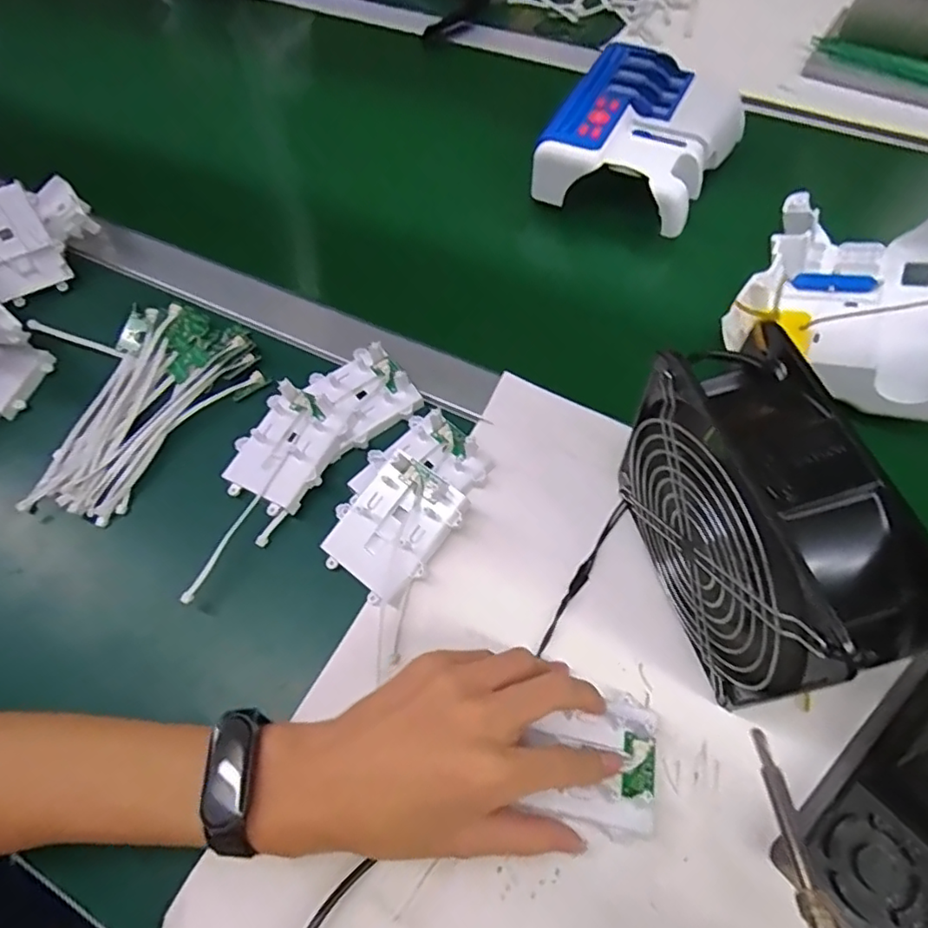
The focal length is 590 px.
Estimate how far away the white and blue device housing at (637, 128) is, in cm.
51.7
